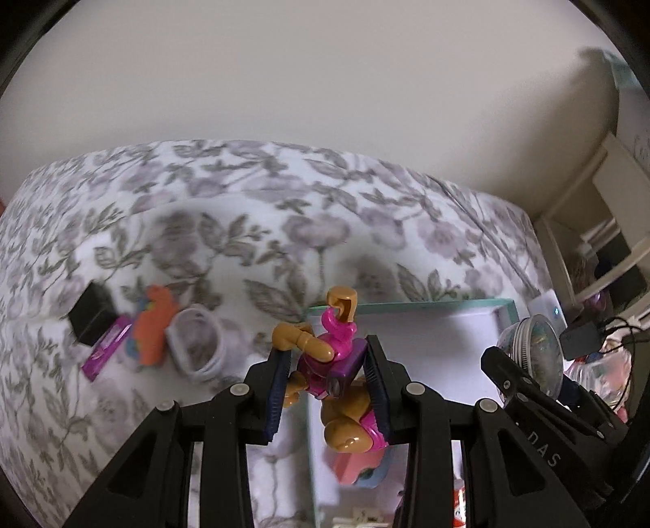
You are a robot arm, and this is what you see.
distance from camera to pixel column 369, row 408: 3.7 inches
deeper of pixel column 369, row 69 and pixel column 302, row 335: Pixel column 369, row 69
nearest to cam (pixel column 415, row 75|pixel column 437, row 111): Pixel column 415, row 75
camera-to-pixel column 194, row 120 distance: 11.5 inches
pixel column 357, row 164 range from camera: 12.6 inches
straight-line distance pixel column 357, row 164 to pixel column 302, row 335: 11.6 inches
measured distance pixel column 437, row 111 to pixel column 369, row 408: 14.5 inches
